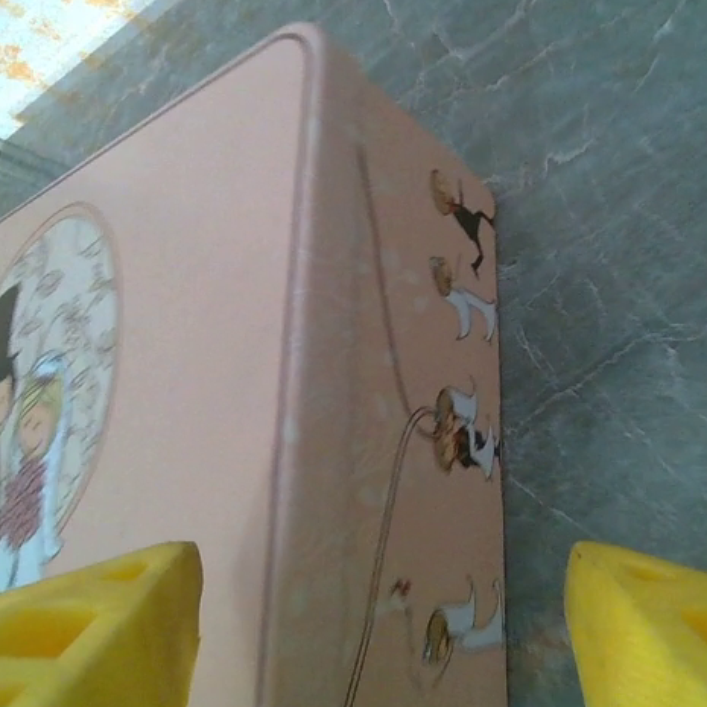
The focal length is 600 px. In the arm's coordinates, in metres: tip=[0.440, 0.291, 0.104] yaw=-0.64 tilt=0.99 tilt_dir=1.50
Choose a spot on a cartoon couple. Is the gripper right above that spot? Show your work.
Cartoon couple: pixel (17, 528)
Going straight down, the gripper lands at: (582, 563)
Offset right in the image: about -0.130 m
Offset up in the image: about 0.009 m
Image right, in the arm's axes = (cos(yaw), sin(yaw)) = (cos(-0.64), sin(-0.64)) = (0.802, -0.597)
Image up, in the arm's axes = (-sin(yaw), cos(yaw)) = (0.597, 0.802)
Move = offset right * image right + offset up * image up = -0.130 * (0.802, -0.597) + 0.009 * (0.597, 0.802) = (-0.099, 0.085) m
Goal = tip + move = (0.440, 0.291) + (-0.099, 0.085) = (0.341, 0.376) m
Distance to move = sqrt((-0.099)^2 + 0.085^2) = 0.130 m
Lined up (within 0.02 m)? 0.130 >= 0.02, so no
